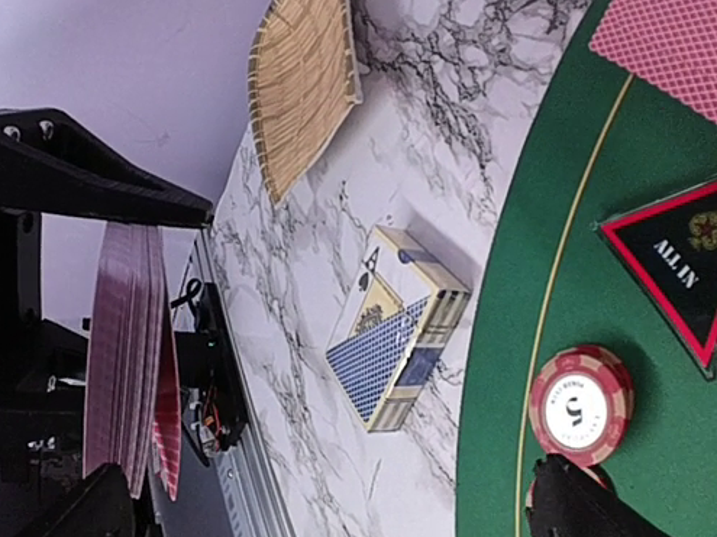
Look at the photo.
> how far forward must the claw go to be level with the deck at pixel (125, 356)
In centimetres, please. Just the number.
1.5
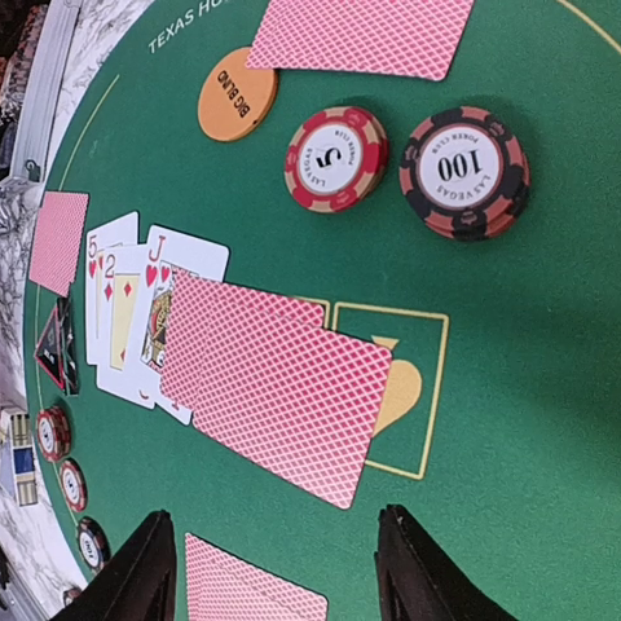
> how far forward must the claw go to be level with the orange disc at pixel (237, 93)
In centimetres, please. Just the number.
15.5
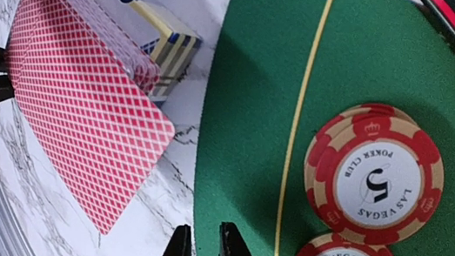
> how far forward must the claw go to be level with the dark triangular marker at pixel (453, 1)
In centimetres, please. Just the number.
0.5
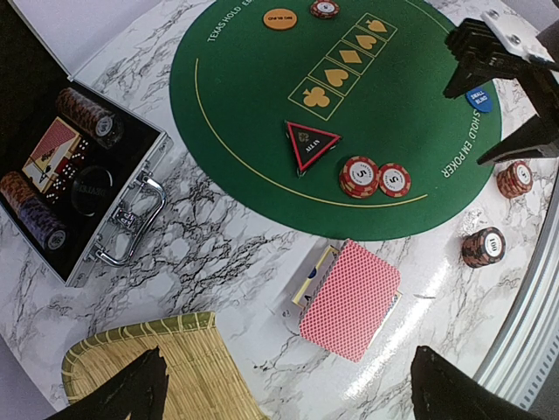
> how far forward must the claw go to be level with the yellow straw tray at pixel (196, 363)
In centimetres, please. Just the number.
10.8
